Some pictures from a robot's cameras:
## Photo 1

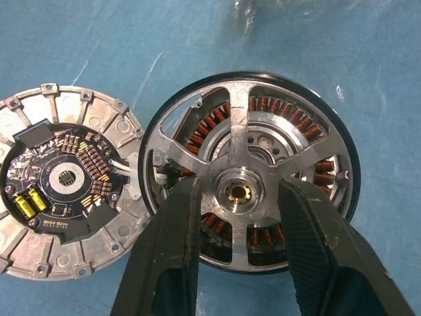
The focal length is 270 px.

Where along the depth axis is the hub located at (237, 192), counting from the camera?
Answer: 11.0 centimetres
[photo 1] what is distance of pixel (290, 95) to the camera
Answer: 10.4 centimetres
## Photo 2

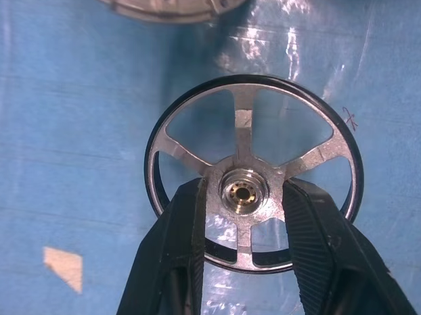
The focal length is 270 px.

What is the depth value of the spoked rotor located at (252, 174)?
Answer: 10.0 centimetres
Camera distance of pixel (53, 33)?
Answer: 14.2 centimetres
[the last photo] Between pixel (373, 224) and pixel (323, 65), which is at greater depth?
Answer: pixel (373, 224)
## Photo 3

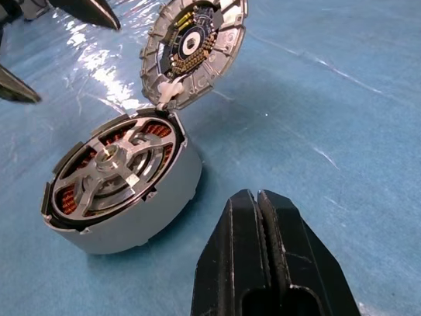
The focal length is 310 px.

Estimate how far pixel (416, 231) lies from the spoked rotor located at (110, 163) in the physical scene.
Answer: 15.4 centimetres
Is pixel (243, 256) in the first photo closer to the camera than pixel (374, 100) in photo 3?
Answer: yes
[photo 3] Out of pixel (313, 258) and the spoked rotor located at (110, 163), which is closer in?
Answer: pixel (313, 258)
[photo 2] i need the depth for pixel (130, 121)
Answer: 15.6 centimetres
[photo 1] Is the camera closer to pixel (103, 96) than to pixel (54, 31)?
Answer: yes
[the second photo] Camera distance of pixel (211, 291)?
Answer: 18.9 centimetres
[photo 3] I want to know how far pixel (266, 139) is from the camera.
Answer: 19.6 centimetres
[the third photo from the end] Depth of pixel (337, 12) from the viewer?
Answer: 22.0 centimetres
